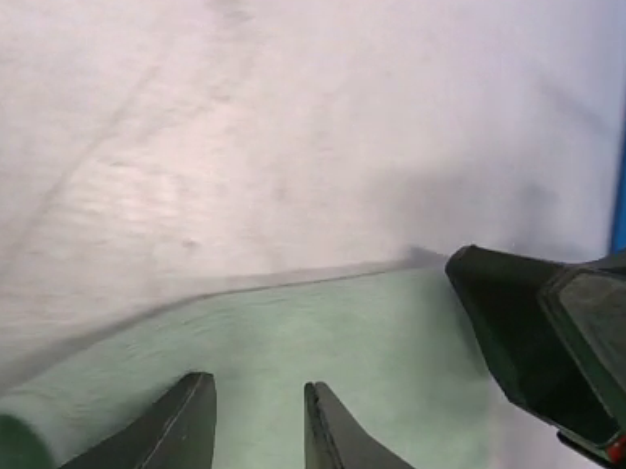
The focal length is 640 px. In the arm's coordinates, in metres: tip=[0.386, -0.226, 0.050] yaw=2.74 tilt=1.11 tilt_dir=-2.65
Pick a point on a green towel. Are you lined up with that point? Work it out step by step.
Green towel: pixel (384, 337)
Where the gripper would land if it went straight down: (177, 376)
Error right in the image ≈ 0.097 m
Error up in the image ≈ 0.000 m
Image right, in the arm's axes = (cos(yaw), sin(yaw)) = (cos(2.74), sin(2.74)) = (-0.920, 0.391)
Image up, in the arm's axes = (-sin(yaw), cos(yaw)) = (-0.391, -0.920)
Move = error right × image right + error up × image up = 0.097 × (-0.920, 0.391) + 0.000 × (-0.391, -0.920) = (-0.089, 0.038) m
Goal = tip + move = (0.386, -0.226) + (-0.089, 0.038) = (0.297, -0.188) m
Length of the move = √((-0.089)² + 0.038²) = 0.097 m
Lined up (within 0.02 m)? 0.097 ≥ 0.02, so no
